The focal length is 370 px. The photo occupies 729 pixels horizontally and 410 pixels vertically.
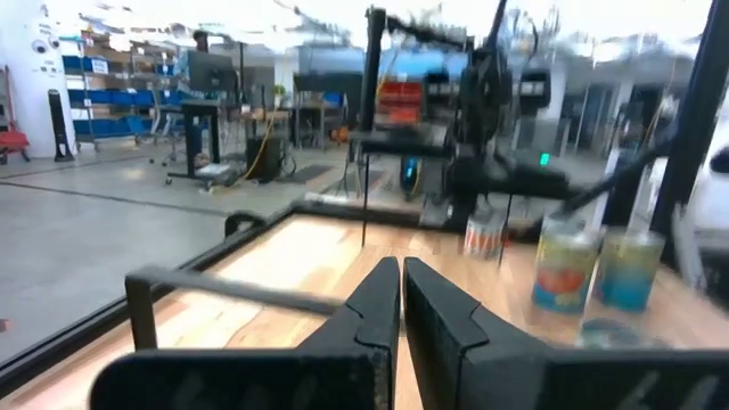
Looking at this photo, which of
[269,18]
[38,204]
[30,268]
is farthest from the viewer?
[269,18]

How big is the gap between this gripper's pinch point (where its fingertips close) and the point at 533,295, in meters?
0.481

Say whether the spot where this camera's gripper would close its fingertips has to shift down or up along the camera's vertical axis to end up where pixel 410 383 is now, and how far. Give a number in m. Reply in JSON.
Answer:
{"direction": "down", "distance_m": 0.143}

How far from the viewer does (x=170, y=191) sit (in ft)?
13.327

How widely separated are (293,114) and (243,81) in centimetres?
77.6

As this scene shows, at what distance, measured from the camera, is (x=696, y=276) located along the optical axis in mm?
592

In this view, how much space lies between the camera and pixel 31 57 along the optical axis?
14.754 ft

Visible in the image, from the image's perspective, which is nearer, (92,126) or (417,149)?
(417,149)

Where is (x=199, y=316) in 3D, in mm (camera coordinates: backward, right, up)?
(-436, -199, -128)

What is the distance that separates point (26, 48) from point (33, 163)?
147.3 centimetres

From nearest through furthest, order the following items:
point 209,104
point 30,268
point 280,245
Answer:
1. point 280,245
2. point 30,268
3. point 209,104

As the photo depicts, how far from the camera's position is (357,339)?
0.199 ft

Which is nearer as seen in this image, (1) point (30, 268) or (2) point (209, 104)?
(1) point (30, 268)

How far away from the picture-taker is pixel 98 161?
201.78 inches

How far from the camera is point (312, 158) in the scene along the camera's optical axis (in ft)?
17.766

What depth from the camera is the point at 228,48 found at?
478.2 cm

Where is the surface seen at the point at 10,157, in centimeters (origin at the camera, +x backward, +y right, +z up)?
(-482.9, -471.5, 67.0)

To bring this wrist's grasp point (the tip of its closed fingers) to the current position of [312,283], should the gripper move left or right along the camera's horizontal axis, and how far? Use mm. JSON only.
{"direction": "left", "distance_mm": 89}

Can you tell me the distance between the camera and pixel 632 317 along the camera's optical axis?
0.485m

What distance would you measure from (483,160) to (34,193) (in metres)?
4.736

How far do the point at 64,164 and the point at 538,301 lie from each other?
20.525ft

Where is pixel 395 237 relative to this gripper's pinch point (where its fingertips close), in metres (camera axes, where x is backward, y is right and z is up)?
(-0.616, 0.045, -0.038)

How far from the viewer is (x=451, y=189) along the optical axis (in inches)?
29.28

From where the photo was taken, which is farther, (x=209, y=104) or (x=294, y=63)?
(x=294, y=63)

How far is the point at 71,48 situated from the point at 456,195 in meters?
5.976

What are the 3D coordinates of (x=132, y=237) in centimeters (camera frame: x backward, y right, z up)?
(-282.2, -181.2, -22.3)

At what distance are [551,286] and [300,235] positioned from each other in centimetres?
43.5
